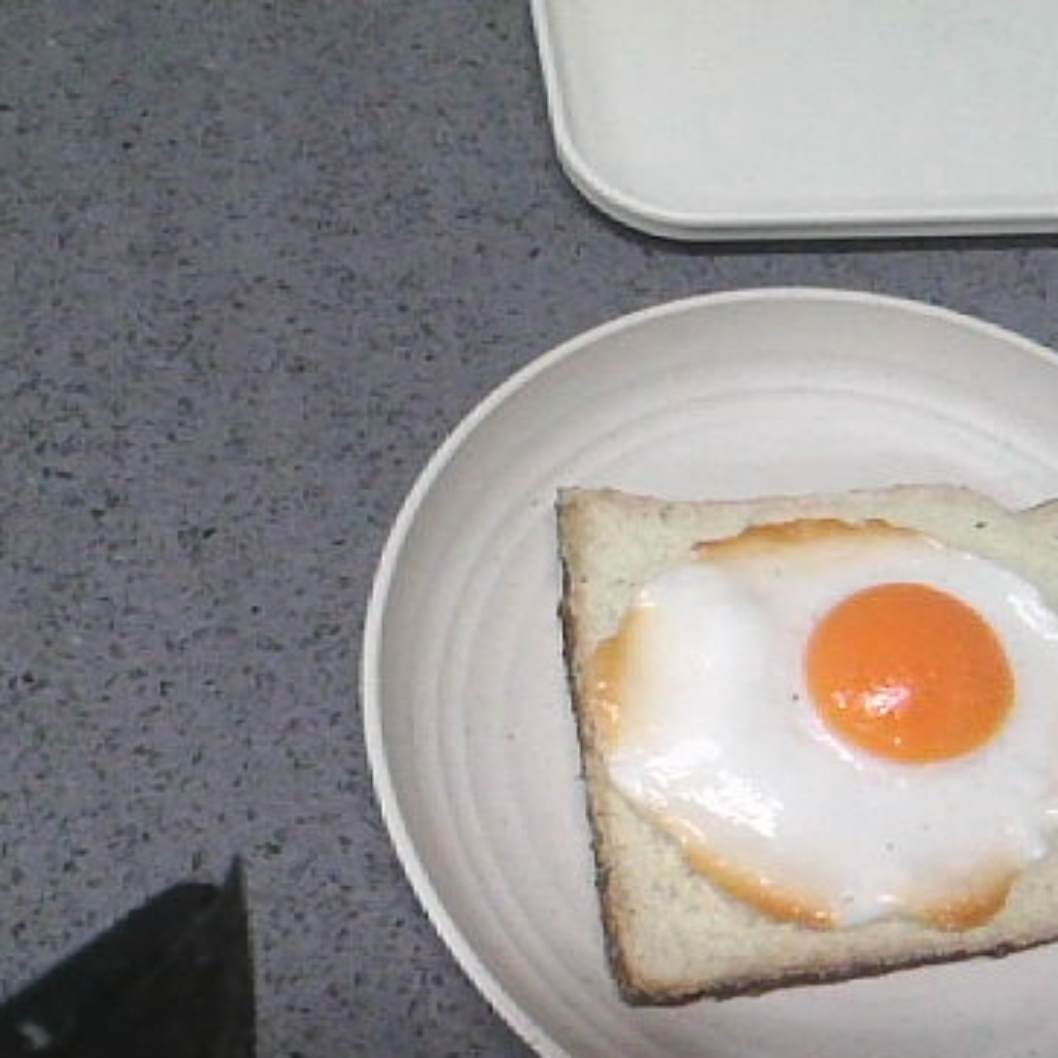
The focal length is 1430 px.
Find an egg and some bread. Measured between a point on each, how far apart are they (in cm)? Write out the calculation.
Egg: pixel (861, 721), depth ~ 27.8 cm
Bread: pixel (686, 939), depth ~ 26.1 cm
Gap across the image ~ 5.2 cm
Depth gap = 27.8 - 26.1 = 1.7 cm
Total distance = sqrt(gap across the image**2 + depth gap**2) = sqrt(5.2**2 + 1.7**2) = 5.5 cm
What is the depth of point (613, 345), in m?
0.32
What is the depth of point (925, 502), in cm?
31.5
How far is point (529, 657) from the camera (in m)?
0.30
